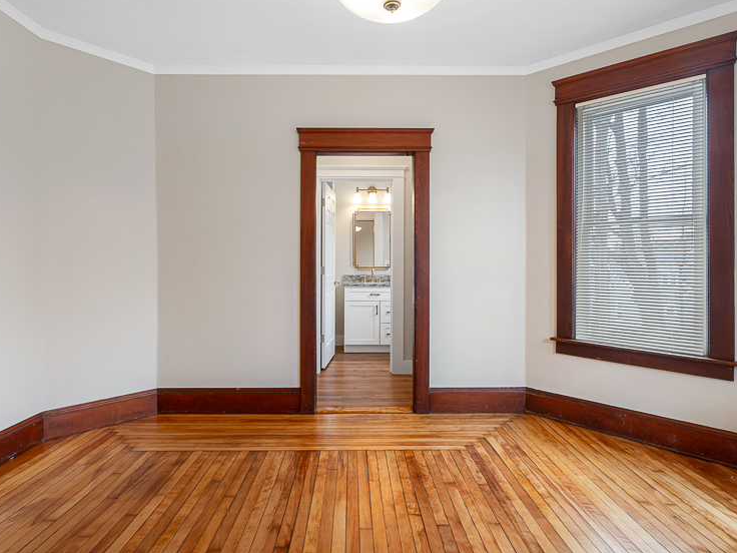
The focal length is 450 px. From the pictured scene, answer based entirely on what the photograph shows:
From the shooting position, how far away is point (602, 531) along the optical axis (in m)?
2.14

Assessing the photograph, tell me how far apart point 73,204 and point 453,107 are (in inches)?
119

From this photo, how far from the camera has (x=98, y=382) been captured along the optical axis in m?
3.37

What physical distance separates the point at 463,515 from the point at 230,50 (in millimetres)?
3460

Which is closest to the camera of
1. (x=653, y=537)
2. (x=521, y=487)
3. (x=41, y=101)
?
(x=653, y=537)

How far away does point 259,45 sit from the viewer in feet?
10.9

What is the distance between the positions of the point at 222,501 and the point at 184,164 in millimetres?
2565

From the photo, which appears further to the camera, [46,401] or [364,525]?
[46,401]

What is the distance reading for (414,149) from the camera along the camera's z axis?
12.1 ft

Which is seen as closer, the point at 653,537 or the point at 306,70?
the point at 653,537

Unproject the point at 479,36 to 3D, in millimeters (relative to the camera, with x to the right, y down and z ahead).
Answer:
(784, -1711, 3230)

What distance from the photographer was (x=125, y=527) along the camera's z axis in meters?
2.09

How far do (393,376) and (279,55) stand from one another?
11.2ft

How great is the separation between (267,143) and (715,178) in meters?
3.14

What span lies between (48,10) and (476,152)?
3.17 meters

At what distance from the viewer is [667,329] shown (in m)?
3.13

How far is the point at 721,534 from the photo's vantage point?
7.00 feet

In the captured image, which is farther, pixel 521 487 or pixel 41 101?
pixel 41 101

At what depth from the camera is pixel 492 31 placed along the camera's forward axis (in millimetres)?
3170

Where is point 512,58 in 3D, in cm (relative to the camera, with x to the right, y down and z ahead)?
(113, -172, 359)

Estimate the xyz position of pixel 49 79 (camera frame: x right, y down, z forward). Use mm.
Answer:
(-2248, -1386, 3090)

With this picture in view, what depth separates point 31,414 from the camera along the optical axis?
3.02m

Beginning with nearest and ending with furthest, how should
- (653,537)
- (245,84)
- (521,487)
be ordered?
(653,537) → (521,487) → (245,84)
